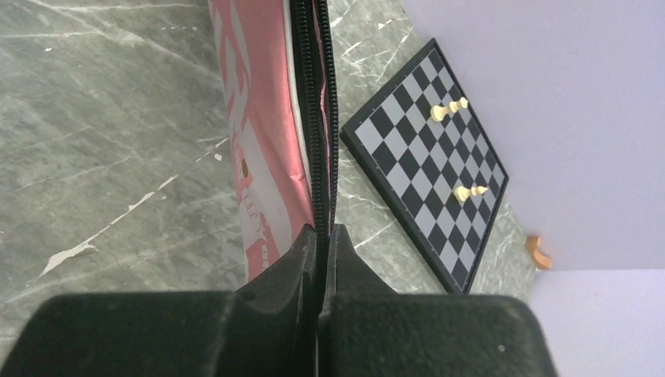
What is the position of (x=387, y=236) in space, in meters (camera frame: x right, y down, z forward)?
(0.063, 0.064, 0.447)

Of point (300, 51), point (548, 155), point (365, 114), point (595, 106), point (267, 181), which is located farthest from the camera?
point (548, 155)

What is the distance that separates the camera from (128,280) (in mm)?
252

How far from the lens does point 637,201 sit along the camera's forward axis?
1.907 feet

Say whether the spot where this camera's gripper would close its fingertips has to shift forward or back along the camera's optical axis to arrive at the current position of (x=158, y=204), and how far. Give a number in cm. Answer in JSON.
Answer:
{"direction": "forward", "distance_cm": 12.6}

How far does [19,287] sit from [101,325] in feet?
0.859

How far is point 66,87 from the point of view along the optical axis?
0.820ft

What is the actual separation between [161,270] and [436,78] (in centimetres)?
49.7

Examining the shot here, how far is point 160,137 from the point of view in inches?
11.29

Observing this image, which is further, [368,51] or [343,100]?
[368,51]

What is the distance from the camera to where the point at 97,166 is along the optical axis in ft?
0.831

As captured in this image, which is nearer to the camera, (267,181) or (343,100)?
(267,181)

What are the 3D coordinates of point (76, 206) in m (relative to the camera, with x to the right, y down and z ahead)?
(-0.187, 0.014, 0.240)

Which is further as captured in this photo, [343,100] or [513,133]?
[513,133]

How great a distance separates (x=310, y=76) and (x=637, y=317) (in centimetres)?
74.4

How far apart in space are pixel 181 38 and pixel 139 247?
192 millimetres

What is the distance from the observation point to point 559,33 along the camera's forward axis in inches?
19.73

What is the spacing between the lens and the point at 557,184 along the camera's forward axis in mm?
640

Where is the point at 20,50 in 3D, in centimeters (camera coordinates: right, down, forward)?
(-22.4, -9.6, 23.7)

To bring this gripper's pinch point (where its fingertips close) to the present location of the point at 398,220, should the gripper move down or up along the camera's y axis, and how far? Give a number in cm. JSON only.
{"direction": "down", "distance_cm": 2.6}

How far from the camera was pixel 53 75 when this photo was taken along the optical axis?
0.246 meters

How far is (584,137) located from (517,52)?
0.609 ft

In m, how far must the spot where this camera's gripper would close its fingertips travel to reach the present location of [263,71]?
0.079

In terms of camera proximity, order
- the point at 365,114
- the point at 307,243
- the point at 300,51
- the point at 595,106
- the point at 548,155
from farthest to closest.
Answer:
the point at 548,155 > the point at 595,106 > the point at 365,114 > the point at 300,51 > the point at 307,243

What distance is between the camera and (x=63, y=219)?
23.4 cm

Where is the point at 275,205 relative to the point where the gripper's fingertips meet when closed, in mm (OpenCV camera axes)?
(-26, -9, 20)

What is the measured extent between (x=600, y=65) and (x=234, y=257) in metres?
0.573
